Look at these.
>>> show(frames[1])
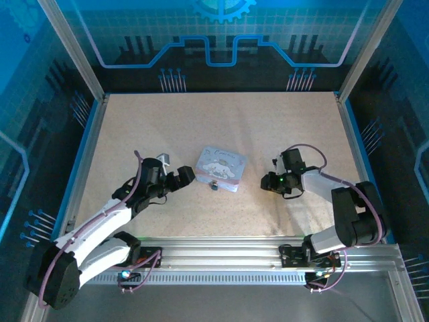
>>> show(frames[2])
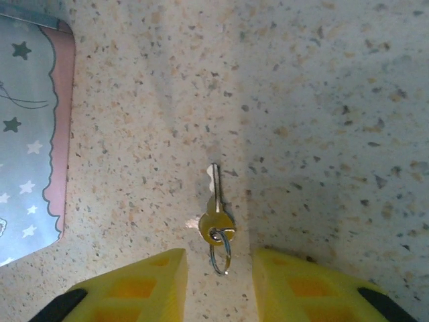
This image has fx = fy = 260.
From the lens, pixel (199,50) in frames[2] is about 8.9 cm away.
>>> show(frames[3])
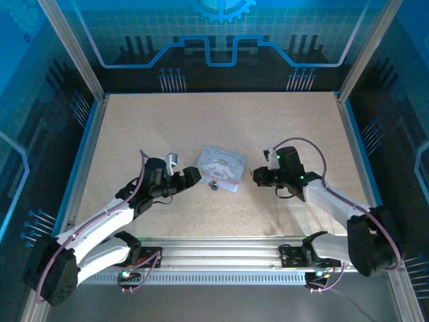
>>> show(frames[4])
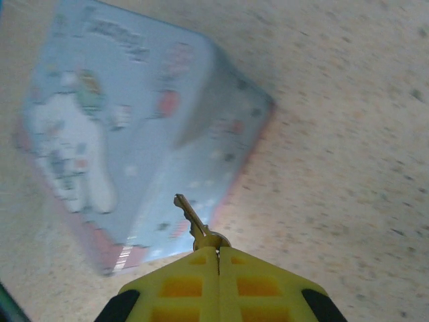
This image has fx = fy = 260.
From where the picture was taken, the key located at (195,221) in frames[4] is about 10.7 cm away.
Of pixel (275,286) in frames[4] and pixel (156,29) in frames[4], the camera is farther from pixel (156,29) in frames[4].
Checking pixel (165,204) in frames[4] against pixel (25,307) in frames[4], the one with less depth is pixel (165,204) in frames[4].
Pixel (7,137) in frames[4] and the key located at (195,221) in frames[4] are 48.1 cm apart.
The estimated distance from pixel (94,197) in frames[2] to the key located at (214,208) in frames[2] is 7.1 cm.
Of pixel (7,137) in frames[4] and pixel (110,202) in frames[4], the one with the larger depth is pixel (7,137) in frames[4].
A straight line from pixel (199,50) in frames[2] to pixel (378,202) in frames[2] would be 7.3 cm long.
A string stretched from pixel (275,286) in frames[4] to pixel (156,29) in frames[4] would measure 12.3 cm.
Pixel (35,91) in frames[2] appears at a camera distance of 11.2 cm.
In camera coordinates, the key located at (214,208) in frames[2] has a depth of 9.7 cm.
